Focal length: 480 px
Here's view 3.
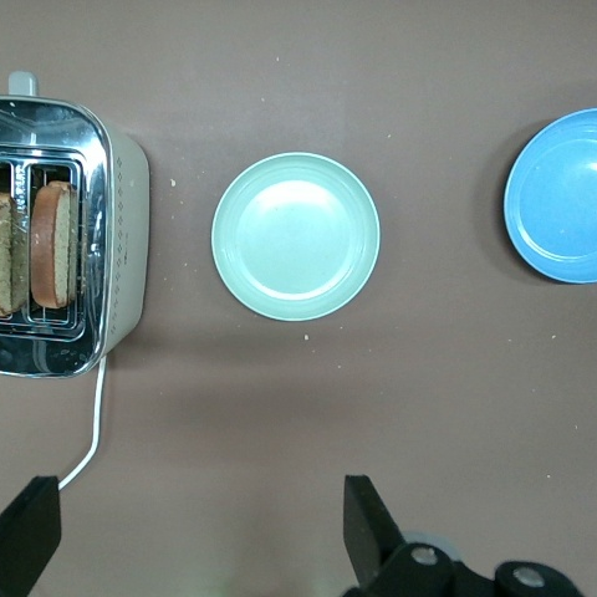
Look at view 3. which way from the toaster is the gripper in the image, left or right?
right
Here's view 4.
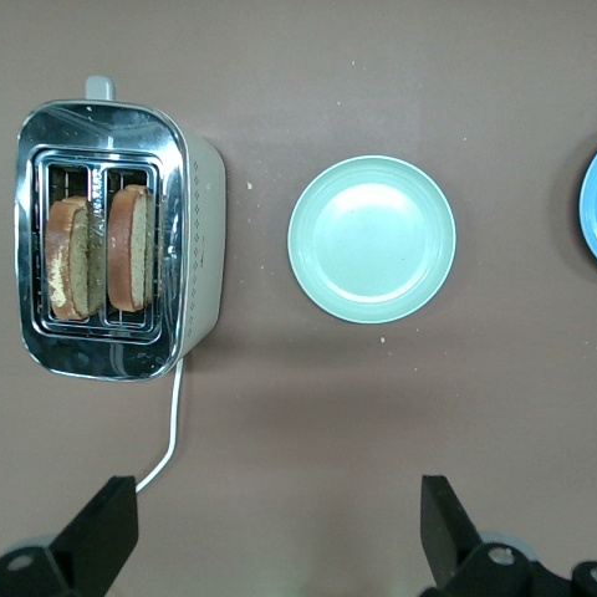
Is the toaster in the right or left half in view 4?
left
